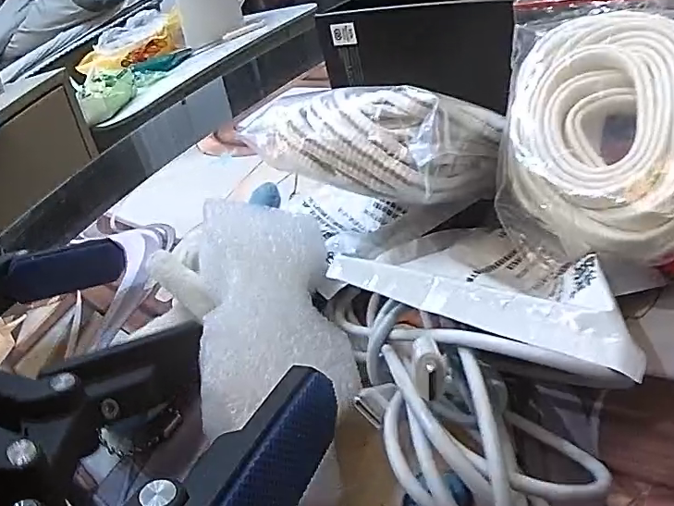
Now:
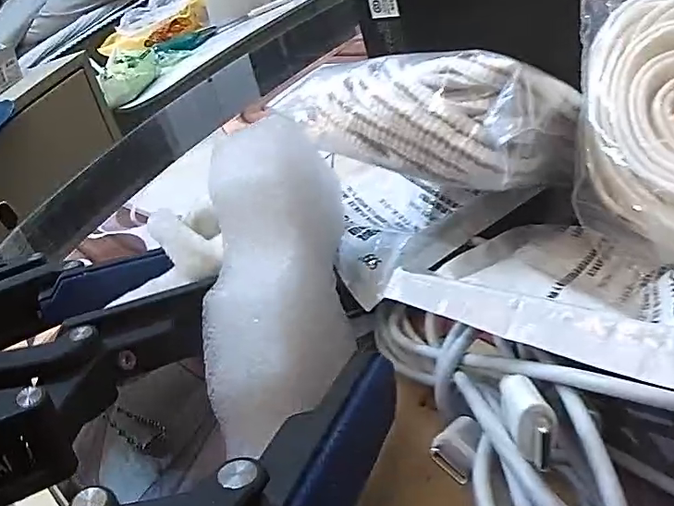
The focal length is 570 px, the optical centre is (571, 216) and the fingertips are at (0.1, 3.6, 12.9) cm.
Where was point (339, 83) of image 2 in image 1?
[296, 111]
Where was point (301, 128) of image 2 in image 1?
[263, 151]
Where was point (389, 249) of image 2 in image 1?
[345, 248]
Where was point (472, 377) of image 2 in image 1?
[396, 349]
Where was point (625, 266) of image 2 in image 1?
[541, 262]
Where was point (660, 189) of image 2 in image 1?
[566, 192]
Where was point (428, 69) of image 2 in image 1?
[368, 100]
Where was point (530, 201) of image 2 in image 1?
[465, 210]
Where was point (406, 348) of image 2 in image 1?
[348, 330]
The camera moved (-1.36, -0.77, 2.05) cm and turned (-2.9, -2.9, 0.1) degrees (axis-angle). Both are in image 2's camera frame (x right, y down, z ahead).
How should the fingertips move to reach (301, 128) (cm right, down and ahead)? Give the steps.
Match in image 1: (263, 151)
Lens distortion: too large to triangulate
Estimated depth ≈ 12.5 cm
Right of the camera ≈ -6.5 cm
Down from the camera ≈ -2.1 cm
From the fingertips = (right, down, depth) - fingertips = (-6.5, -2.1, 12.5) - (0.1, 3.6, 12.9) = (-6.6, -5.7, -0.4) cm
If I closed now, would that point be between the fingertips? no
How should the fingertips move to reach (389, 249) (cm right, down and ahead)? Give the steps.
Match in image 1: (345, 248)
Lens distortion: small
With the camera's turn undone = (345, 248) rotated by (2.9, 2.9, -0.1) degrees = (378, 219)
Parallax in y = 219 - 249 = -30 px
Pixels from centre = 219 - 216 = 3 px
Depth = (focal length * move down - pixels from centre * move ahead) / parallax = (570 * (-0.77) - 3 * 2.05) / (-30) = (-438.9 - 6.15) / (-30) = -445.05 / (-30) = 14.8 cm
Right of the camera ≈ -4.9 cm
Down from the camera ≈ 0.9 cm
From the fingertips = (right, down, depth) - fingertips = (-4.9, 0.9, 14.8) - (0.1, 3.6, 12.9) = (-5.0, -2.7, 1.9) cm
If I closed now, would that point be between the fingertips? no
